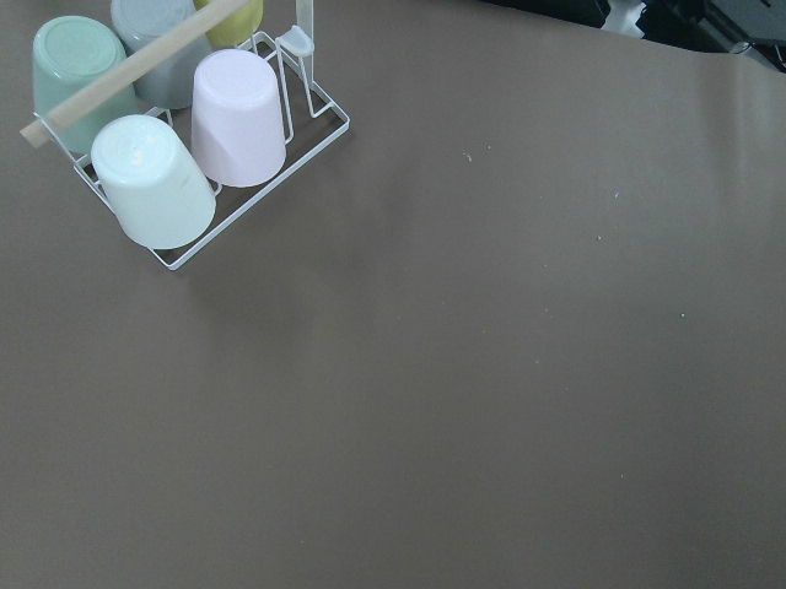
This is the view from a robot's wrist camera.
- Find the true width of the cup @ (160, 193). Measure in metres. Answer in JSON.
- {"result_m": 0.067}
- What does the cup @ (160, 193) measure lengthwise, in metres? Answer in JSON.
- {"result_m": 0.103}
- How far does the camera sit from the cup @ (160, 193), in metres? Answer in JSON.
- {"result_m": 0.393}
